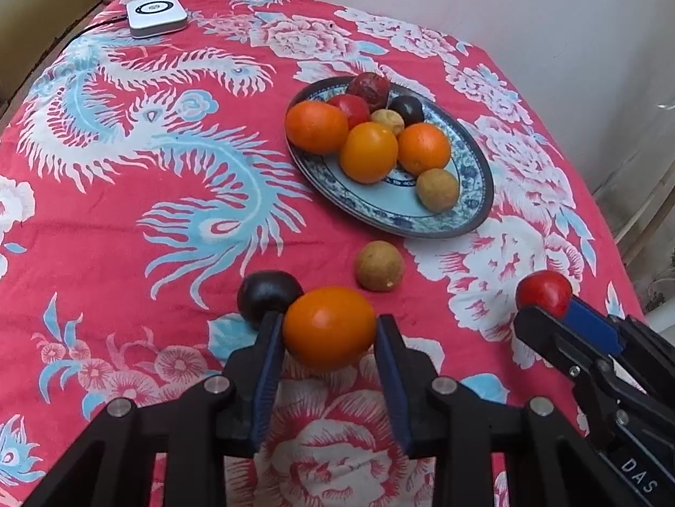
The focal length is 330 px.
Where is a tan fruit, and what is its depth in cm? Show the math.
Location: (380, 266)
Endpoints: (379, 240), (379, 291)
Size in the image = 291 - 240 = 51 px
True size ≈ 2.4 cm
Distance = focal length × true size / size in the image = 330 × 2.4 / 51 = 15.5 cm
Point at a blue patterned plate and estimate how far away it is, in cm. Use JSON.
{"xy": [389, 206], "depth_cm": 18.8}
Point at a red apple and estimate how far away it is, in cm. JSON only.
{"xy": [371, 86], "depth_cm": 20.5}
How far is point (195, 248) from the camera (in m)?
0.149
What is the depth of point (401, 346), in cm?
9.8
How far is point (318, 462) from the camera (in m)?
0.111
